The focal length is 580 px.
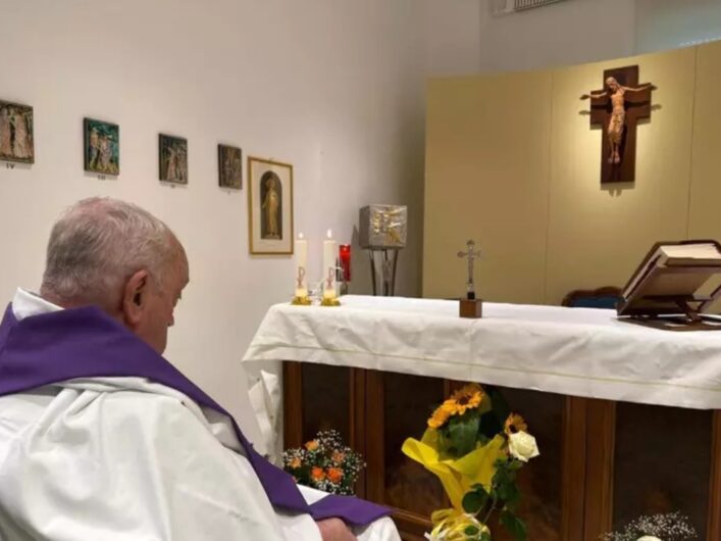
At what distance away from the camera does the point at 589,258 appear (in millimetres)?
4161

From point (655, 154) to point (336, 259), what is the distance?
2.44 metres

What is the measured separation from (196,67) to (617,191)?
2.88 metres

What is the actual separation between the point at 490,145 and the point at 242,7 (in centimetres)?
209

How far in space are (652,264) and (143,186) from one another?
85.7 inches

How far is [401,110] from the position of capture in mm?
5071

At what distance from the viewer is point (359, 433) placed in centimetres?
233

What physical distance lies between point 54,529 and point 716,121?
4099 mm

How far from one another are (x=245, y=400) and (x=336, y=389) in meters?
1.20

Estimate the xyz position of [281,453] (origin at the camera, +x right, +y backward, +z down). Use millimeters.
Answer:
(-344, -2550, 803)

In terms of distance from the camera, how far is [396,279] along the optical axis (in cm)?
498

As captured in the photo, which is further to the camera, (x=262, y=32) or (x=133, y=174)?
(x=262, y=32)

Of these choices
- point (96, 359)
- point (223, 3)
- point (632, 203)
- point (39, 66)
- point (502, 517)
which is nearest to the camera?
point (96, 359)

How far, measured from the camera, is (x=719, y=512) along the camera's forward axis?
5.56 feet

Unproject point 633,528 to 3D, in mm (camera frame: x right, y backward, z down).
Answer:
(812, -1731, 765)

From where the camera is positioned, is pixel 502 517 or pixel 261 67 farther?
pixel 261 67

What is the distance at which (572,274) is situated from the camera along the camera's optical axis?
4.24 meters

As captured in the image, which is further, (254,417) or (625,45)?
(625,45)

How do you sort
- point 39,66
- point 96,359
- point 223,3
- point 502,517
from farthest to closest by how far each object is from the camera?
point 223,3
point 39,66
point 502,517
point 96,359

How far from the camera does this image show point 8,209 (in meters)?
2.21

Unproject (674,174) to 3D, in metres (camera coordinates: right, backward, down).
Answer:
(2.07, -3.83, -0.63)

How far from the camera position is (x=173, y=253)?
1134 mm

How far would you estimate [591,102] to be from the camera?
4079 mm
